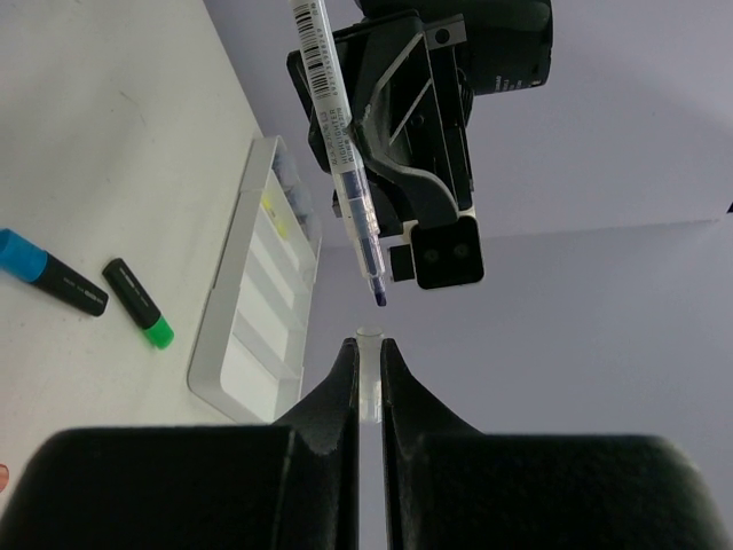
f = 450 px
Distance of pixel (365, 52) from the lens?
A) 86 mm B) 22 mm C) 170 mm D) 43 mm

C

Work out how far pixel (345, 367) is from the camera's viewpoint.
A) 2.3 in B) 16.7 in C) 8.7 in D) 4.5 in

D

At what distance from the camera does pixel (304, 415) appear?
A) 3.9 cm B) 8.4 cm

B

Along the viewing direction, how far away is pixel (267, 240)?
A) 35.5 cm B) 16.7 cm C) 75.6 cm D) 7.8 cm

C

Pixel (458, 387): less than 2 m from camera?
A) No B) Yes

B

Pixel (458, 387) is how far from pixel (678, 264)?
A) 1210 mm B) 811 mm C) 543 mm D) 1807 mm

C

